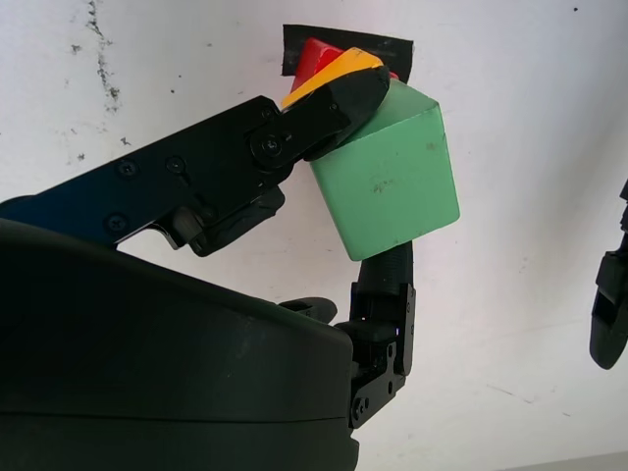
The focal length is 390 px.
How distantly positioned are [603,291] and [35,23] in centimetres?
36.4

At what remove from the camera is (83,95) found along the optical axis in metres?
0.229

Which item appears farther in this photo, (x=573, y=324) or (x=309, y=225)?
(x=573, y=324)

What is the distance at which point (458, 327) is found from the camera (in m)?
0.413

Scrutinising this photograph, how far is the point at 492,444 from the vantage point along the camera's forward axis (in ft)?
1.864

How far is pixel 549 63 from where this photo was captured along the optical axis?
10.77 inches

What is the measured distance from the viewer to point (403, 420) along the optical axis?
48.7 cm

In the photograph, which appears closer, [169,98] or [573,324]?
[169,98]

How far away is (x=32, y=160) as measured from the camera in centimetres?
24.2

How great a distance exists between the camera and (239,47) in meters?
0.232

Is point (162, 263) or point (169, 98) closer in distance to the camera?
point (169, 98)

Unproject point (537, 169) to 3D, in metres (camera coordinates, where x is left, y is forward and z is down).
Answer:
(-0.180, 0.320, -0.056)

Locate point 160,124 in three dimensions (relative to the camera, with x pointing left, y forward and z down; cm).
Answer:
(10.4, 24.6, -7.2)

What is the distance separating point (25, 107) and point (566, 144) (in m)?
0.386

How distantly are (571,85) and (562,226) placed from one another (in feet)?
0.437

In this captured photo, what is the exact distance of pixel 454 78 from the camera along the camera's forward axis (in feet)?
0.874

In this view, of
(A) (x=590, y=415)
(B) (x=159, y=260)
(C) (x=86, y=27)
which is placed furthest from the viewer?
(A) (x=590, y=415)

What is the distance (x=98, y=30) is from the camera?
21.4cm

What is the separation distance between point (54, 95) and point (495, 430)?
2.077 ft

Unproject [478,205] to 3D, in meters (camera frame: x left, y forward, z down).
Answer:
(-0.134, 0.329, -0.027)

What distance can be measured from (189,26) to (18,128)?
0.398 feet

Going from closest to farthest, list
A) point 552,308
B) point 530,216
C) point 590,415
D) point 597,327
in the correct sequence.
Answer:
point 597,327 → point 530,216 → point 552,308 → point 590,415
